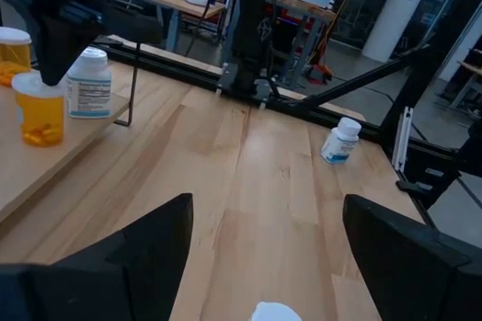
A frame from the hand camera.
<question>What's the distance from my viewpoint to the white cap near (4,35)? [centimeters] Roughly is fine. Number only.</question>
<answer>37</answer>
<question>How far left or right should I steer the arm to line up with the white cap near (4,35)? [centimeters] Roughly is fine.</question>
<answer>32 to the left</answer>
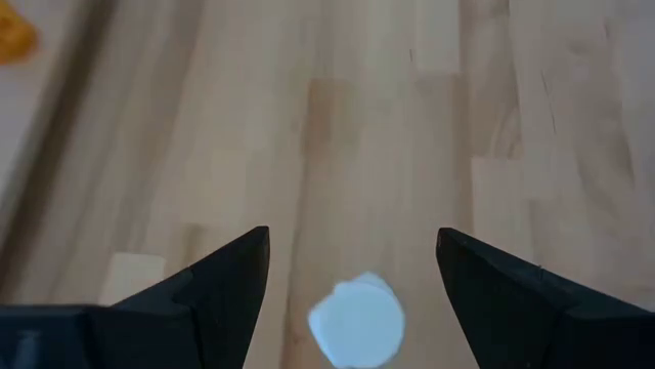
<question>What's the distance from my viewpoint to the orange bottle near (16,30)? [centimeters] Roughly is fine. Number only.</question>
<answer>23</answer>
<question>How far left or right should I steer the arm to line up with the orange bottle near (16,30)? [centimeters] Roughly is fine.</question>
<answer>23 to the left</answer>
